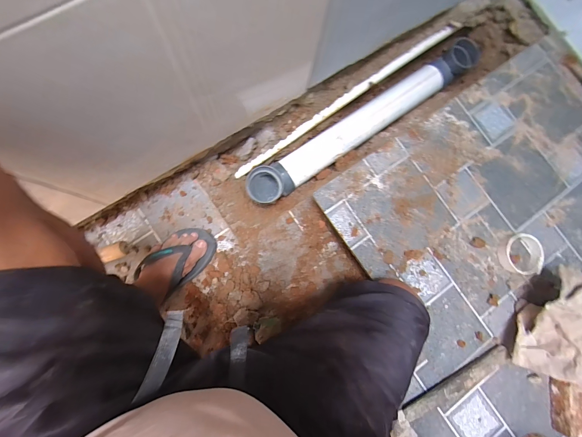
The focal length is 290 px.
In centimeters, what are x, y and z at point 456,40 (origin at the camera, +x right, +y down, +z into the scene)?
(51.9, -55.9, 91.1)

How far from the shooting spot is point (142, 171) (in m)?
0.56

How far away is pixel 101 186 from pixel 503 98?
954 millimetres

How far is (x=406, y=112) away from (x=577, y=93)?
0.41 meters

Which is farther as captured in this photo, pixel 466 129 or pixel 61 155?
pixel 466 129

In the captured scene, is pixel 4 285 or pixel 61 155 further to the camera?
pixel 61 155

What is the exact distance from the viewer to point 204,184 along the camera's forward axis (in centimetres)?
73.0

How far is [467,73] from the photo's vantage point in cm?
91.7

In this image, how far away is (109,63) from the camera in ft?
1.08

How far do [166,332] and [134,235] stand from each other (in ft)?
1.24

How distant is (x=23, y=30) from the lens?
0.24 metres

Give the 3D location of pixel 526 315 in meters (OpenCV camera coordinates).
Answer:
(0.511, 0.211, 0.628)

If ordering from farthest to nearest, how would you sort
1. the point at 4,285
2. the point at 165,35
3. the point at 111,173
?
the point at 111,173 > the point at 165,35 > the point at 4,285

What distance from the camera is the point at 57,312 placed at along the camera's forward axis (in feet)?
0.86

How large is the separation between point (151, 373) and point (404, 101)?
2.882 feet

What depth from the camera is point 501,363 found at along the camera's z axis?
0.62 metres

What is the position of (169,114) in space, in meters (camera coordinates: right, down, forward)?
(-0.197, -0.168, 0.471)

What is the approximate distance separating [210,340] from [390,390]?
402 mm

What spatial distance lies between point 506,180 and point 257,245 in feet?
2.12

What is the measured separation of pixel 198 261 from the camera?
66.2 cm

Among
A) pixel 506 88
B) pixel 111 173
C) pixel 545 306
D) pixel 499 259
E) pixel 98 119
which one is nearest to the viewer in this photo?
pixel 98 119

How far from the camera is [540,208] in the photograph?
2.323ft
